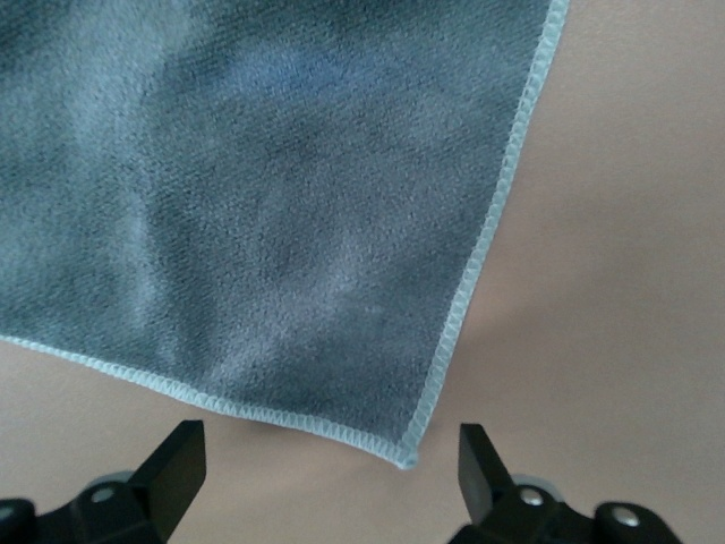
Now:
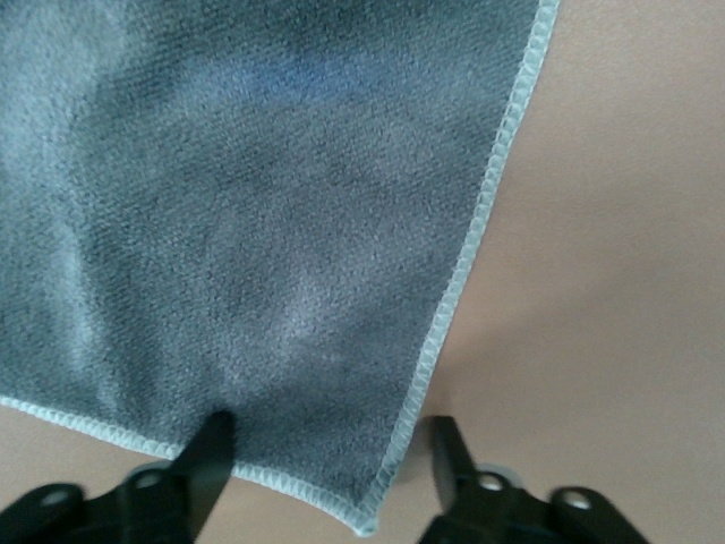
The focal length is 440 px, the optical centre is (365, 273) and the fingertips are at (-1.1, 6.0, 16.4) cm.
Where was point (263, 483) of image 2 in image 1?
[306, 429]
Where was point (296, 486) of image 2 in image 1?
[337, 430]
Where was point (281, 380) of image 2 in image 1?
[327, 332]
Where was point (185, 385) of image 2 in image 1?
[235, 341]
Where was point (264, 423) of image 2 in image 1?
[308, 372]
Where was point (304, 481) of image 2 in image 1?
[344, 425]
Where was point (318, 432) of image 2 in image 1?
[357, 380]
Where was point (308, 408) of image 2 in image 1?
[348, 357]
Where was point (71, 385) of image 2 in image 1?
[133, 342]
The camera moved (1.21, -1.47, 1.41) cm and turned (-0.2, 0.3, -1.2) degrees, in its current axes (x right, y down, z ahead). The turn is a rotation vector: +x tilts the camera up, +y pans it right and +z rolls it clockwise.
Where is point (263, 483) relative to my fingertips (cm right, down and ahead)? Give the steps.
Match in image 1: (306, 429)
Lens distortion: small
With the camera's turn undone = (306, 429) rotated by (0.2, -0.3, 1.2) degrees = (300, 426)
Shift in y = 426 - 483 = -57 px
Pixels from centre = 426 - 273 = 153 px
Depth = (focal length * move down - pixels from centre * move ahead) / shift = (440 * (-1.47) - 153 * 1.41) / (-57) = (-646.8 - 215.73) / (-57) = -862.53 / (-57) = 15.1 cm
Right of the camera = (x - centre x) * depth / focal length = (263 - 365) * 15.1 / 440 = -3.5 cm
Down from the camera = (y - centre y) * depth / focal length = (483 - 273) * 15.1 / 440 = 7.2 cm
Offset = (right, down, depth) - fingertips = (-3.5, 7.2, 15.1) - (-1.1, 6.0, 16.4) = (-2.4, 1.2, -1.3) cm
Is that point where the fingertips would close? maybe
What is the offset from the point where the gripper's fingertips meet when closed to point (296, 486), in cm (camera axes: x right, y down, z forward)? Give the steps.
Match in image 1: (337, 430)
Lens distortion: small
With the camera's turn undone = (337, 430) rotated by (0.2, -0.3, 1.2) degrees = (331, 428)
Shift in y = 428 - 486 = -58 px
Pixels from centre = 428 - 273 = 155 px
Depth = (focal length * move down - pixels from centre * move ahead) / shift = (440 * (-1.47) - 155 * 1.41) / (-58) = (-646.8 - 218.55) / (-58) = -865.35 / (-58) = 14.9 cm
Right of the camera = (x - centre x) * depth / focal length = (296 - 365) * 14.9 / 440 = -2.3 cm
Down from the camera = (y - centre y) * depth / focal length = (486 - 273) * 14.9 / 440 = 7.2 cm
Offset = (right, down, depth) - fingertips = (-2.3, 7.2, 14.9) - (-1.1, 6.0, 16.4) = (-1.2, 1.2, -1.5) cm
Is that point where the fingertips would close? maybe
